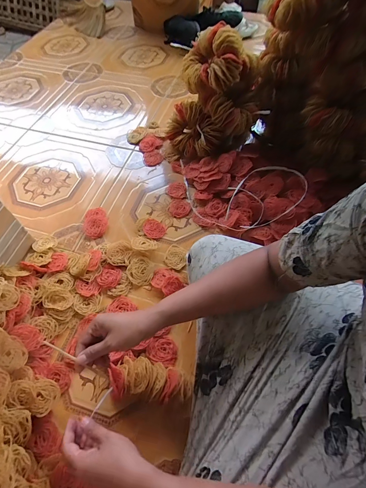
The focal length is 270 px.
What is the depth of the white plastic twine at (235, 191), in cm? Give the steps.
Endpoints: (187, 201), (307, 186)
Actual span ≈ 32.3 cm
Apparent span = √((307 - 187)² + (201 - 186)²) = 121 px
Depth = focal length × actual span / apparent span = 270 × 32.3 / 121 = 72.1 cm
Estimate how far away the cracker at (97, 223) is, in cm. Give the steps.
Endpoints: (95, 208), (95, 239)
Actual span ≈ 8.4 cm
Apparent span = 239 - 208 = 31 px
Depth = focal length × actual span / apparent span = 270 × 8.4 / 31 = 73.2 cm
